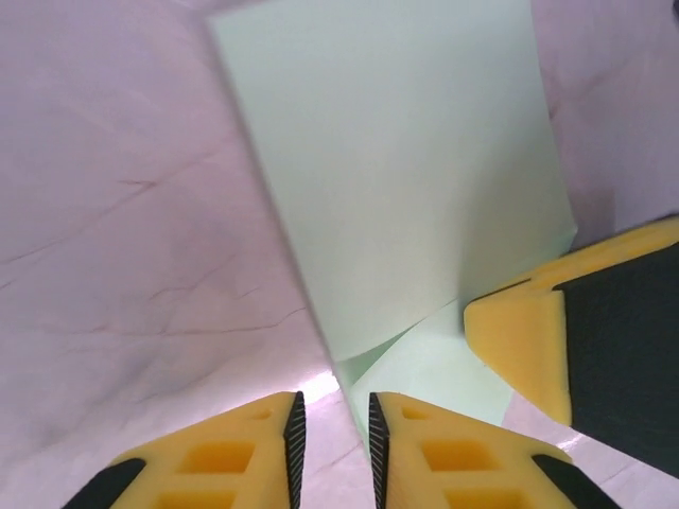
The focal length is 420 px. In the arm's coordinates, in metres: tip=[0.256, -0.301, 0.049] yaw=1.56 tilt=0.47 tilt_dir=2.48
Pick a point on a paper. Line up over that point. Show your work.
Paper: pixel (395, 116)
Spot straight below the gripper: (303, 364)
Error right in the image ≈ 0.028 m
Error up in the image ≈ 0.074 m
Image right, in the arm's axes = (cos(yaw), sin(yaw)) = (cos(1.56), sin(1.56)) = (0.011, 1.000)
Image up, in the arm's axes = (-sin(yaw), cos(yaw)) = (-1.000, 0.011)
Move = error right × image right + error up × image up = 0.028 × (0.011, 1.000) + 0.074 × (-1.000, 0.011) = (-0.074, 0.029) m
Goal = tip + move = (0.256, -0.301) + (-0.074, 0.029) = (0.182, -0.272) m
Distance to move = √((-0.074)² + 0.029²) = 0.079 m
Already lined up (within 0.02 m)? 0.079 ≥ 0.02, so no
